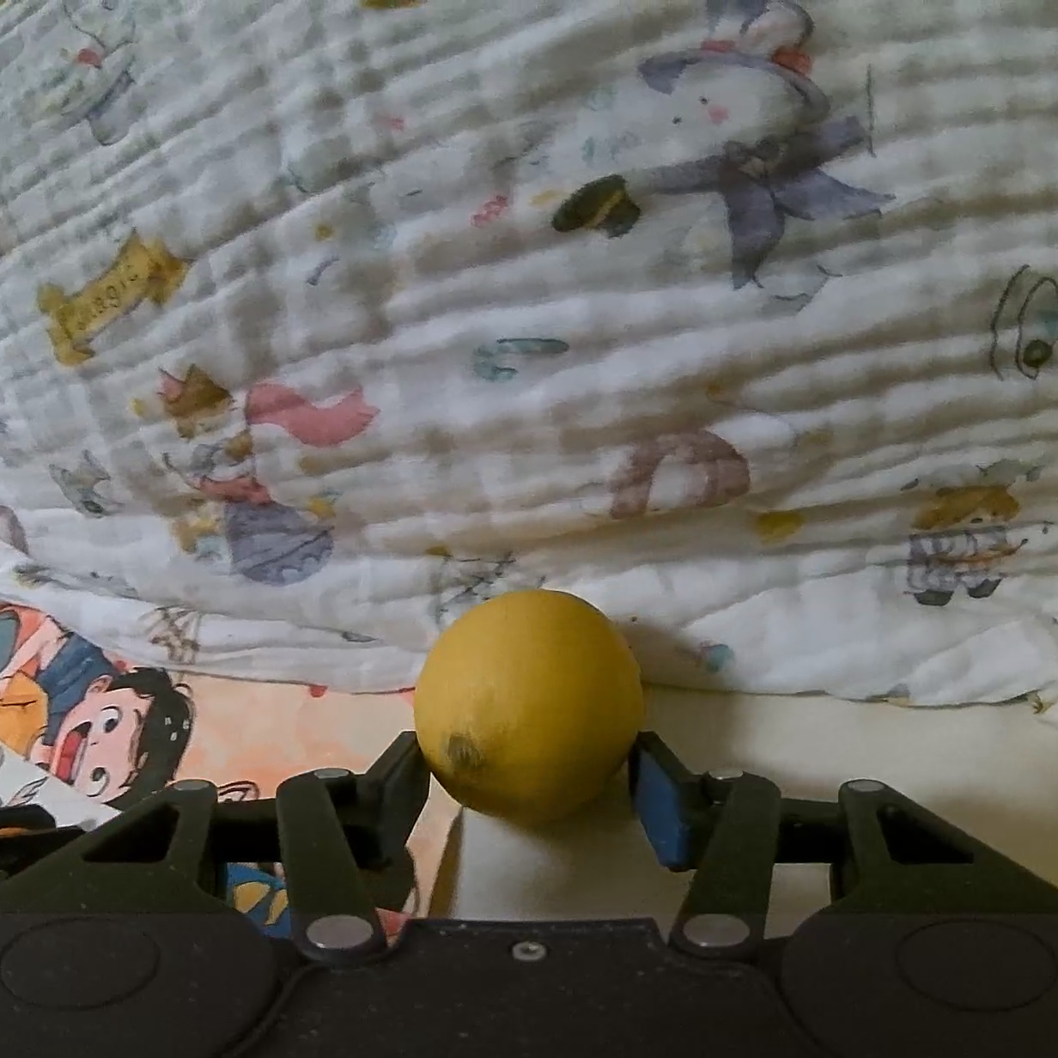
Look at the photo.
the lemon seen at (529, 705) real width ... 4.6 centimetres
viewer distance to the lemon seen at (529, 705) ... 12.0 centimetres
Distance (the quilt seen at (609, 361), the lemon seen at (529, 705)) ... 7.9 centimetres
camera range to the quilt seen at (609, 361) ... 14.1 centimetres
